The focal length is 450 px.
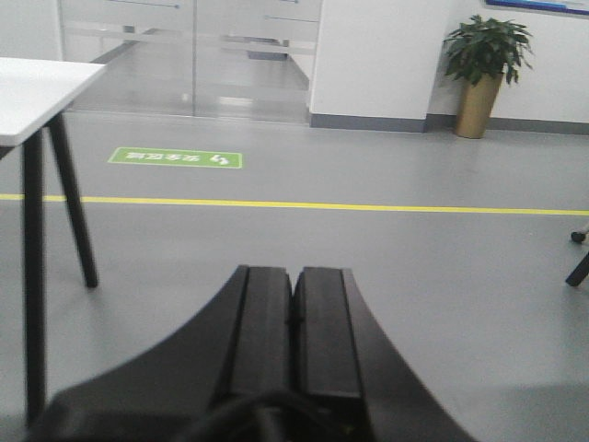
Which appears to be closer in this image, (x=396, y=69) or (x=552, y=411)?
(x=552, y=411)

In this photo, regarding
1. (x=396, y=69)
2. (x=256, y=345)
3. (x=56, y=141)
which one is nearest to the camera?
(x=256, y=345)

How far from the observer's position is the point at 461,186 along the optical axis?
2.75 m

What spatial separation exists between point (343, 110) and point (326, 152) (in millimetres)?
638

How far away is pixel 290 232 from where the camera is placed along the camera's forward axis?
2016 mm

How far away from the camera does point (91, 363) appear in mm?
1245

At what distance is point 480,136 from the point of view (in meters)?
3.79

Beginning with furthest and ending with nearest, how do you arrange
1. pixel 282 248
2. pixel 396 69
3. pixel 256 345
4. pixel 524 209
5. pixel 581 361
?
pixel 396 69 > pixel 524 209 > pixel 282 248 > pixel 581 361 > pixel 256 345

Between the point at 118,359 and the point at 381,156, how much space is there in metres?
2.32

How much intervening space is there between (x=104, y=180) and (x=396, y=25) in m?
2.36

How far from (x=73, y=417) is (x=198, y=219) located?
6.611 ft

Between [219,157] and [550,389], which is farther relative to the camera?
[219,157]

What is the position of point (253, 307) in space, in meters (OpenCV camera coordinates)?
(-0.007, 0.024, 0.104)

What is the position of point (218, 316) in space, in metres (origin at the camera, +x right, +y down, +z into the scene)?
(-0.014, 0.025, 0.098)

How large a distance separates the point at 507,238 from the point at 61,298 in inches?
75.38

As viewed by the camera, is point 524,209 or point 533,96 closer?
point 524,209

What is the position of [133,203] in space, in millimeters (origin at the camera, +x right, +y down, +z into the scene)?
(-701, 14, 2137)

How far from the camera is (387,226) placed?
216.9 centimetres

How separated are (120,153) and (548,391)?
7.825ft

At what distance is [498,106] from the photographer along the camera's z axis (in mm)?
3914

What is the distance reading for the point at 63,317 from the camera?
139.9 centimetres

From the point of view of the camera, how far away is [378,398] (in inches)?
3.06

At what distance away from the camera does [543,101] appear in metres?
3.95
